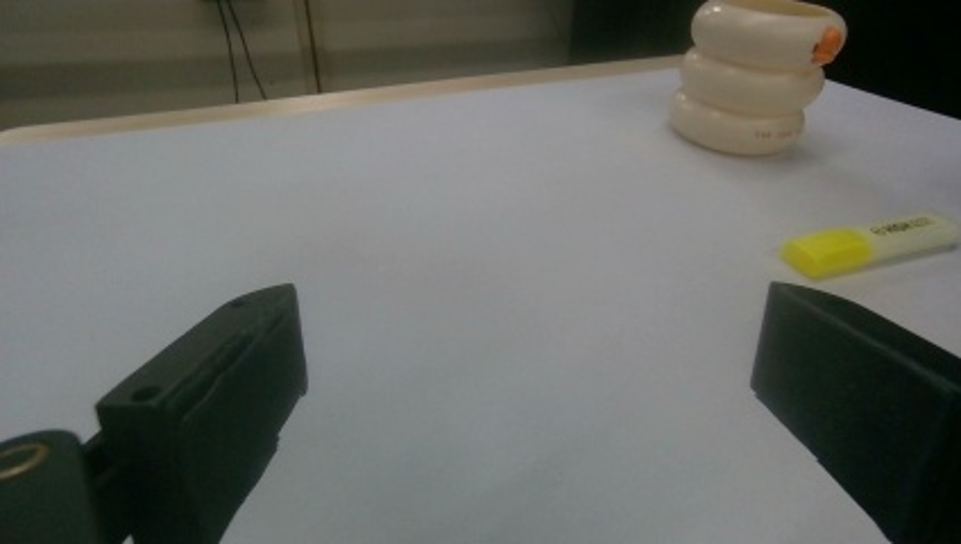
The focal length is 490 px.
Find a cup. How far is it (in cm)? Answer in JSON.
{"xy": [753, 73], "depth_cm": 34.3}
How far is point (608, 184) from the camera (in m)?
0.33
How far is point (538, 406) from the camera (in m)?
0.19
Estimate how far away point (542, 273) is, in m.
0.25
